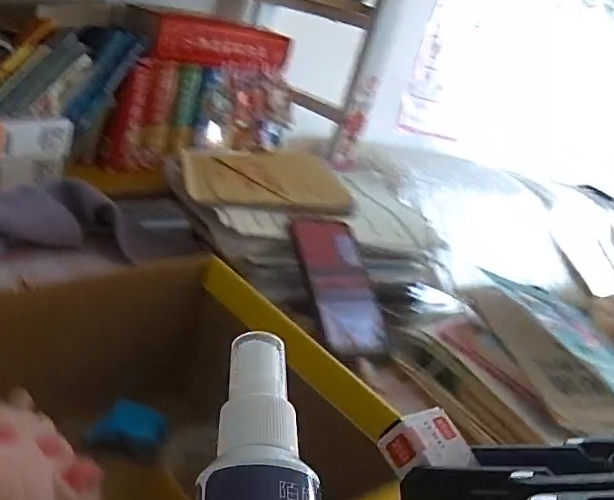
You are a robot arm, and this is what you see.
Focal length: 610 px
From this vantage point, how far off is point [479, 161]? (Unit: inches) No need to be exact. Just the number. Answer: 65
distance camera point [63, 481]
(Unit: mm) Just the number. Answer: 263
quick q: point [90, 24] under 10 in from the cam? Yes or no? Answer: no
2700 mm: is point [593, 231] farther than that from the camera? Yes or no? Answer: no
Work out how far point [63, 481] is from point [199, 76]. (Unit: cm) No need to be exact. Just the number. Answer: 68
